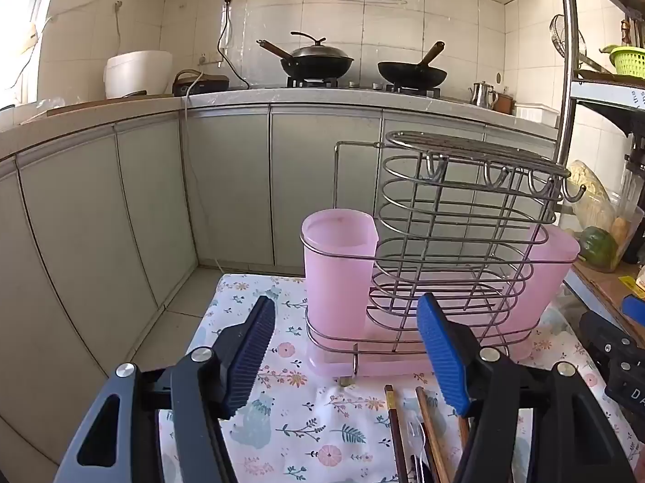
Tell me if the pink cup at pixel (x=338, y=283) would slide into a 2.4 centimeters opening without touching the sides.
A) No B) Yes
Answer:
A)
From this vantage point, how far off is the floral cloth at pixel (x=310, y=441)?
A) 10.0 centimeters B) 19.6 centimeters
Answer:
B)
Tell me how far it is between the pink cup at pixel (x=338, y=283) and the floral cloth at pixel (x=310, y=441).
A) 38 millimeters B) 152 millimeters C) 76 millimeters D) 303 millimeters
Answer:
B)
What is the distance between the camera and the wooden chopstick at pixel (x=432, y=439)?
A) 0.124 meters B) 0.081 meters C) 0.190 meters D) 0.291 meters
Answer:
C)
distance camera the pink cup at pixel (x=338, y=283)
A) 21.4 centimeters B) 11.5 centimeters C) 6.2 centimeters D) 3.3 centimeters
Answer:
A)
